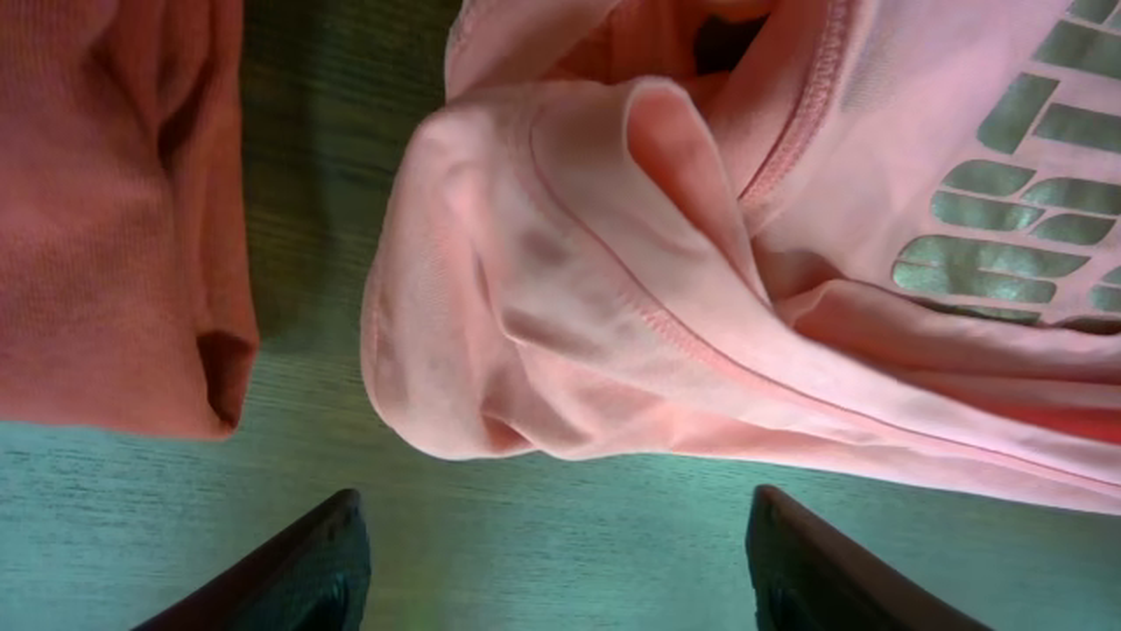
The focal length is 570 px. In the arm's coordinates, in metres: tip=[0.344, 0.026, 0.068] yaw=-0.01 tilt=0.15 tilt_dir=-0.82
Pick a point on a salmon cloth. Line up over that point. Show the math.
Salmon cloth: pixel (126, 304)
Where the gripper would land: (529, 287)
Offset right in the picture ≈ -0.083 m
Offset up in the picture ≈ 0.019 m (as if seen from straight overhead; perspective puts the point's pixel below the landing spot)
Picture right, in the arm's axes = (cos(yaw), sin(yaw)) = (cos(-0.01), sin(-0.01)) = (1.000, -0.010)
Picture up, in the arm's axes = (-sin(yaw), cos(yaw)) = (0.010, 1.000)
Move = offset right × picture right + offset up × picture up = -0.083 × (1.000, -0.010) + 0.019 × (0.010, 1.000) = (-0.083, 0.020) m
New position = tip + move = (0.344, 0.026) + (-0.083, 0.020) = (0.261, 0.046) m
Length of the move = √((-0.083)² + 0.020²) = 0.085 m
Lined up to begin with (within 0.02 m)? 0.085 ≥ 0.02, so no
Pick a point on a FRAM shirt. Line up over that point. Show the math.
FRAM shirt: pixel (897, 134)
Where the gripper would land: (529, 287)
Offset right in the picture ≈ 0.092 m
Offset up in the picture ≈ 0.044 m
Picture right, in the arm's axes = (cos(yaw), sin(yaw)) = (cos(-0.01), sin(-0.01)) = (1.000, -0.010)
Picture up, in the arm's axes = (-sin(yaw), cos(yaw)) = (0.010, 1.000)
Move = offset right × picture right + offset up × picture up = 0.092 × (1.000, -0.010) + 0.044 × (0.010, 1.000) = (0.092, 0.043) m
New position = tip + move = (0.344, 0.026) + (0.092, 0.043) = (0.436, 0.069) m
Length of the move = √(0.092² + 0.043²) = 0.102 m
Lined up to begin with (within 0.02 m)? 0.102 ≥ 0.02, so no
